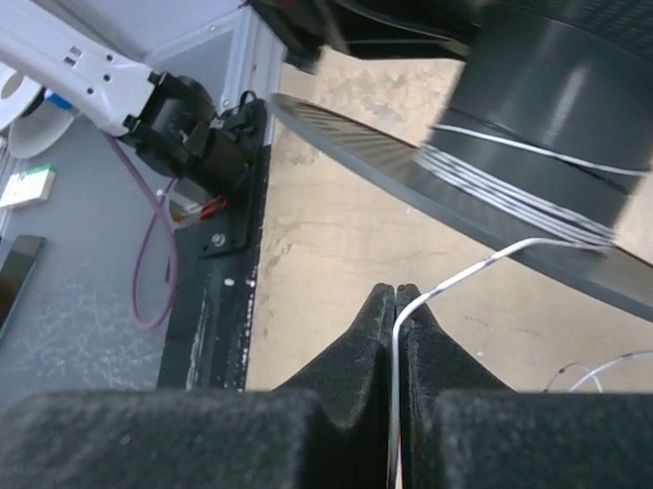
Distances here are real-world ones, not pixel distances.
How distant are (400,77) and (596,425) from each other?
0.579 metres

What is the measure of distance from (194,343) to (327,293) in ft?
0.517

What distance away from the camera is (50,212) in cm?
85.3

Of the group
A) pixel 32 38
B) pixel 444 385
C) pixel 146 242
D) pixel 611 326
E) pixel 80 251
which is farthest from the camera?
pixel 80 251

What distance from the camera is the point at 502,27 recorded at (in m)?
0.185

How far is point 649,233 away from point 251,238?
0.386 metres

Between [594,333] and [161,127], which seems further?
[161,127]

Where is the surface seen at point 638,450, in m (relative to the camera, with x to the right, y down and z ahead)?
(0.018, 0.012, 0.030)

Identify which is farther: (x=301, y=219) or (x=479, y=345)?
(x=301, y=219)

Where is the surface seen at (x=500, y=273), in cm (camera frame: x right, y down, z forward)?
(14.0, 2.3, 42.9)

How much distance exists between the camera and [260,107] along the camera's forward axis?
0.673 m

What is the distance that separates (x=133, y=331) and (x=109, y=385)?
61mm

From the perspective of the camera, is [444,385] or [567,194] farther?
[567,194]

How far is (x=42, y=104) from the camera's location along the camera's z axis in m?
0.979

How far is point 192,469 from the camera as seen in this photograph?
0.033m

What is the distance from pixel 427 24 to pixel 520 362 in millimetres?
266

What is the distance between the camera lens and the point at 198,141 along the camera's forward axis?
1.834 feet

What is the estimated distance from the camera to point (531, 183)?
17.3 cm

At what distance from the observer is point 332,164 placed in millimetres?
582

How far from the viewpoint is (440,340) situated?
0.101 m

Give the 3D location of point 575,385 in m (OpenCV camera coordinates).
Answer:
(0.172, 0.098, 0.363)

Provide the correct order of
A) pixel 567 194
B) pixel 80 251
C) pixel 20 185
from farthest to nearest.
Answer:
pixel 20 185 > pixel 80 251 > pixel 567 194

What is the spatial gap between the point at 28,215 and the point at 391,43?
2.588 feet
